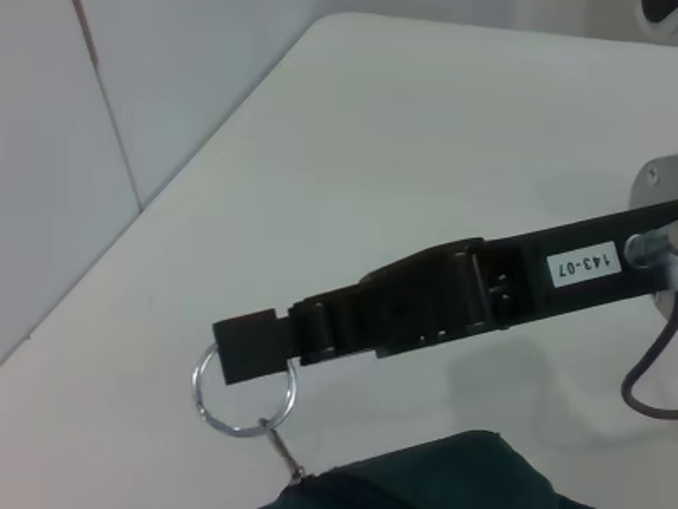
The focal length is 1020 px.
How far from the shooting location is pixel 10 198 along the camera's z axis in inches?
19.81

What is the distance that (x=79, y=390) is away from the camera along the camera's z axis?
1.679 ft

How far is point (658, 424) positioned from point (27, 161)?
32.6cm

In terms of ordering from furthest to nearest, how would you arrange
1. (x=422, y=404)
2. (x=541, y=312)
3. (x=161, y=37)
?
(x=161, y=37), (x=422, y=404), (x=541, y=312)

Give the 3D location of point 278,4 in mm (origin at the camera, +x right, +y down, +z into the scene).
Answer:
(-41, -171, 694)

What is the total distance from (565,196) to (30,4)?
12.02 inches

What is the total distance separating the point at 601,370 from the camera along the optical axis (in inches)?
19.26

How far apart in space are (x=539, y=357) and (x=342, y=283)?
0.378 ft

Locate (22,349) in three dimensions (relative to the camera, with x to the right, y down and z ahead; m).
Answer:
(-0.165, 0.049, 0.536)

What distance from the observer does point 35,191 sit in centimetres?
51.9

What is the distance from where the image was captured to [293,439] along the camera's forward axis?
1.571ft

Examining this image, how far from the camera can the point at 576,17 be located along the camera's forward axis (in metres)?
1.408

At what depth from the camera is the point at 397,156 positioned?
630 mm

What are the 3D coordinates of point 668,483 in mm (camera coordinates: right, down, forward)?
(141, 98, 439)

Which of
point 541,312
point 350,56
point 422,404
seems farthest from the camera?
point 350,56

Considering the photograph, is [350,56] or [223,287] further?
[350,56]

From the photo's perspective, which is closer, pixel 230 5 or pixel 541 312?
pixel 541 312

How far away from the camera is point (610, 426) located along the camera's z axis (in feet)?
1.523

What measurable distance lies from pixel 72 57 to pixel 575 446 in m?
0.310

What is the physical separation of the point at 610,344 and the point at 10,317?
301mm

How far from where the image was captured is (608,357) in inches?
19.49

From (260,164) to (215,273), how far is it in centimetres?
9.8

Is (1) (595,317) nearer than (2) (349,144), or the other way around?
(1) (595,317)
